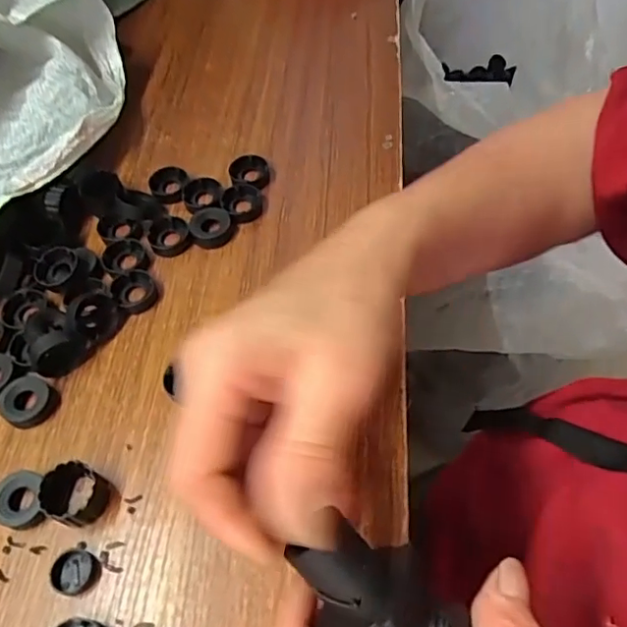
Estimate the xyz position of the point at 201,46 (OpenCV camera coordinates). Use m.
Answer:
(-0.108, -0.259, 0.551)

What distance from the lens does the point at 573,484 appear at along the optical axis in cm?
36.6

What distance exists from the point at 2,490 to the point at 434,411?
2.159 feet

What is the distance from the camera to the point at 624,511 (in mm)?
333

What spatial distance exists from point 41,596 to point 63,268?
0.674ft

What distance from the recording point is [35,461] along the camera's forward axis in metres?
0.33

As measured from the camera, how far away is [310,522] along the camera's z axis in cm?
17.5

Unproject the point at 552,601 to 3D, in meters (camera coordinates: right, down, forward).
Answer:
(0.143, 0.172, 0.338)

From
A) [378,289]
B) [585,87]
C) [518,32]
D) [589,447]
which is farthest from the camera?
[518,32]

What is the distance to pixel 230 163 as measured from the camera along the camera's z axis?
44.6 cm

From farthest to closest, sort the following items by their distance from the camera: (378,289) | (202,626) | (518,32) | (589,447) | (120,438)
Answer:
1. (518,32)
2. (589,447)
3. (120,438)
4. (202,626)
5. (378,289)

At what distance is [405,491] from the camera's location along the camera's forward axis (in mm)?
307

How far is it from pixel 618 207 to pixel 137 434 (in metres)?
0.30

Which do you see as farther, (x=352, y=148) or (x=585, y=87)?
(x=585, y=87)

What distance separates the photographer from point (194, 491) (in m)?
0.20

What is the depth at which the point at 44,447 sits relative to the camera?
335 millimetres

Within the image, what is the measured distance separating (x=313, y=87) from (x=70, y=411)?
1.097 feet

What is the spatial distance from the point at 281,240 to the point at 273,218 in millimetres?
23

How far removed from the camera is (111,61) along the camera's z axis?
0.48 m

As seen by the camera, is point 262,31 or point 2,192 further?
point 262,31

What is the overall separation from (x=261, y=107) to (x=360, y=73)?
3.86 inches

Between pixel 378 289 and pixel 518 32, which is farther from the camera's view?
pixel 518 32

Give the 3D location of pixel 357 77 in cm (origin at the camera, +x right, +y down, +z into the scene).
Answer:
(3.9, -21.2, 50.9)
